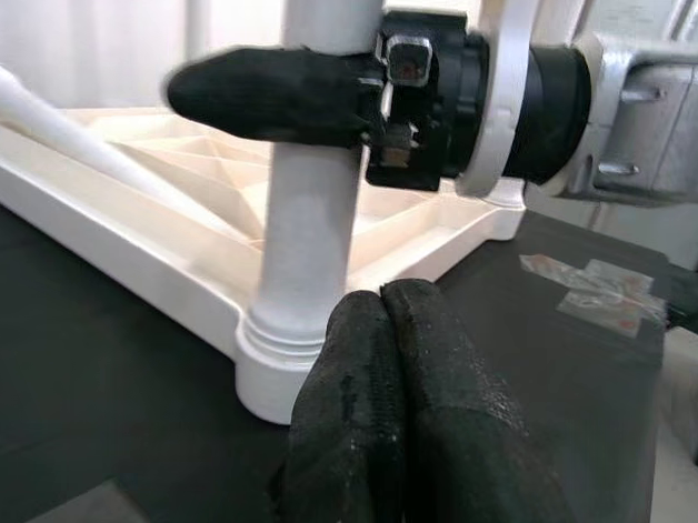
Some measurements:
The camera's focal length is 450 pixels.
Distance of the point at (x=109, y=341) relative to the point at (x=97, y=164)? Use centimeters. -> 13.8 cm.
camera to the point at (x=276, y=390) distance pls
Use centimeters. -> 19.8 cm.
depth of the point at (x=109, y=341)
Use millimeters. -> 237 mm.
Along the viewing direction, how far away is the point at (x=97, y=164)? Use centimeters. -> 31.0 cm.
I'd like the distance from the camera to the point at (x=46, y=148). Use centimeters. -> 31.6 cm.
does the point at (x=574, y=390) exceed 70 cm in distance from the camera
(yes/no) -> No.
